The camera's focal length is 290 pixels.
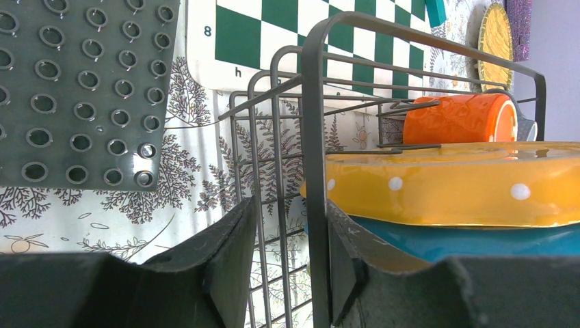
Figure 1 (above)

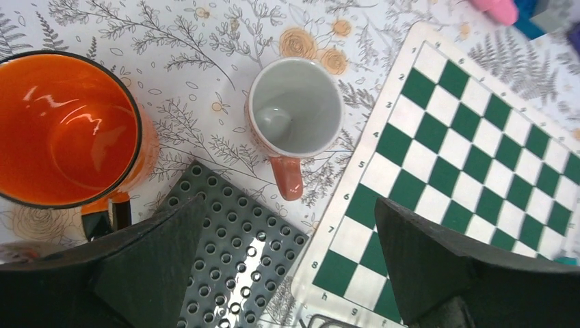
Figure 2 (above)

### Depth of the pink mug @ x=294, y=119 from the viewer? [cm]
approx. 27.5 centimeters

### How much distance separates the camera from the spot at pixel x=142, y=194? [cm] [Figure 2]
approx. 24.8 centimeters

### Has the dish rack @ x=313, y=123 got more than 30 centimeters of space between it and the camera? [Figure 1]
no

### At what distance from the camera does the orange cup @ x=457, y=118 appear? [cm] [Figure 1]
approx. 28.8 centimeters

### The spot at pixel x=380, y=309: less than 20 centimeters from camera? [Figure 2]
no

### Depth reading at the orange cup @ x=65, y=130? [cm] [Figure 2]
approx. 22.8 centimeters

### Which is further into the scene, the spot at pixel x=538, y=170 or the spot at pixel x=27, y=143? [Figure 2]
the spot at pixel x=538, y=170

